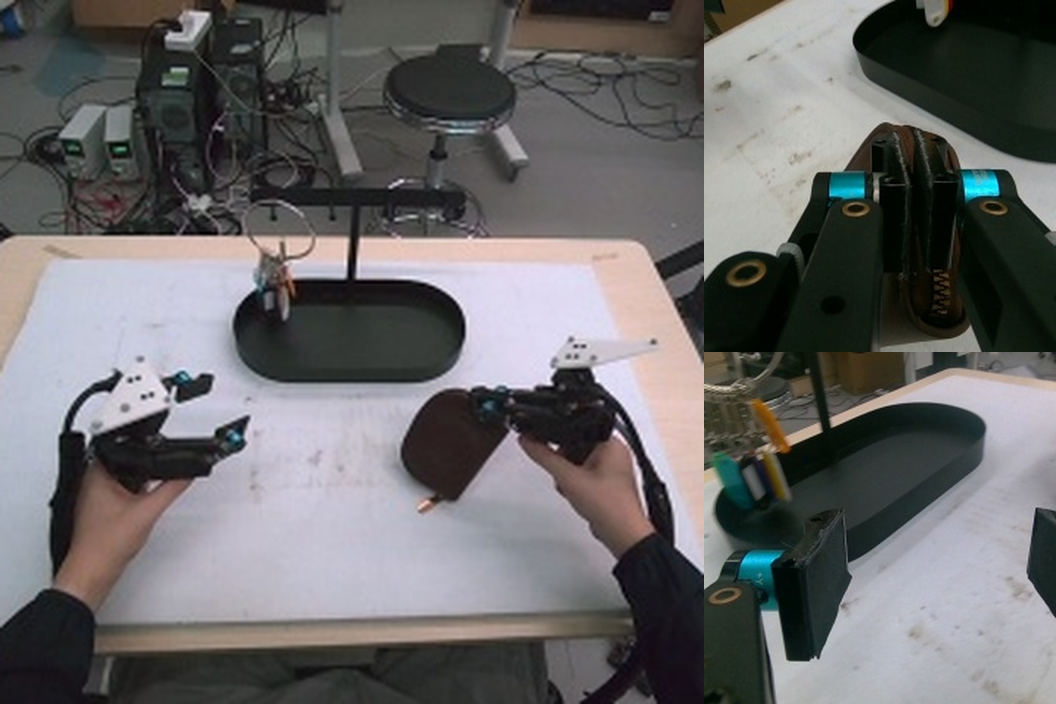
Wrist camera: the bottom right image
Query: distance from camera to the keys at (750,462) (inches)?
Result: Looks like 10.5 in.
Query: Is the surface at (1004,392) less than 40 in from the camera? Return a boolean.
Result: true
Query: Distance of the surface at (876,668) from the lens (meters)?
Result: 0.179 m, roughly.
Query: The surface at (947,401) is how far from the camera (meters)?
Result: Somewhere near 0.490 m.
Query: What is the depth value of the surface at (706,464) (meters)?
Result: The camera is 1.841 m from the surface at (706,464).
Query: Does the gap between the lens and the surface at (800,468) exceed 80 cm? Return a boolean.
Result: false
